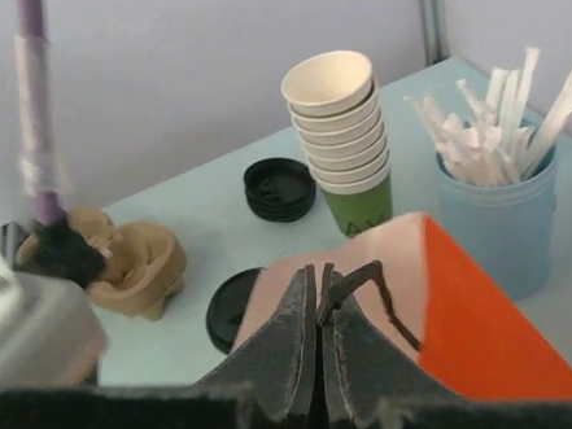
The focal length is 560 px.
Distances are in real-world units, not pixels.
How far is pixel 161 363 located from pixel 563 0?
59.8 cm

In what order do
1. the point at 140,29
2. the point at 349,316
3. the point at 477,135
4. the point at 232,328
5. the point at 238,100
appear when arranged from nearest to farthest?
the point at 349,316 < the point at 477,135 < the point at 232,328 < the point at 140,29 < the point at 238,100

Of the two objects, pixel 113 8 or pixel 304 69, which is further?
pixel 113 8

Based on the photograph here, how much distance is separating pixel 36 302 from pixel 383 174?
461 millimetres

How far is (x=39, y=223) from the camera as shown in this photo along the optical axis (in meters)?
0.169

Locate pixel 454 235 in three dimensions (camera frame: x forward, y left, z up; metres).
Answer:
(0.516, -0.159, -0.019)

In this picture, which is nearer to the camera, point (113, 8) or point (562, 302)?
point (562, 302)

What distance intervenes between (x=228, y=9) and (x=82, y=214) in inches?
13.61

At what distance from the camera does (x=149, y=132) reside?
87.0cm

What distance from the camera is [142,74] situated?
81.3 centimetres

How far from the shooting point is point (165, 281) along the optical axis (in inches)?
24.42

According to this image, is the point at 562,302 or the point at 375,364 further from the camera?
the point at 562,302

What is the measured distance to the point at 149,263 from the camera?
677 millimetres

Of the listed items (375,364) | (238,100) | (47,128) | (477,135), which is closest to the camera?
(375,364)

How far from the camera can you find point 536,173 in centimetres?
47.7

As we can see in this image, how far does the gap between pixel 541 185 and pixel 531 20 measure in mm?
321

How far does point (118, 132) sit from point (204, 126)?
12.8 centimetres

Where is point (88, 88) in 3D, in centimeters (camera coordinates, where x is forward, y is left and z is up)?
(80.1, 27.4, 17.6)

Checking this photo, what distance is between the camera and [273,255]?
0.682 meters

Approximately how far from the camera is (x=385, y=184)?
1.956ft

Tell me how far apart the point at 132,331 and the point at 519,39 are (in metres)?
0.605

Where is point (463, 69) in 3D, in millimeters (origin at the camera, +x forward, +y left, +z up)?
(857, -279, 227)

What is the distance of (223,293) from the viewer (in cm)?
50.2
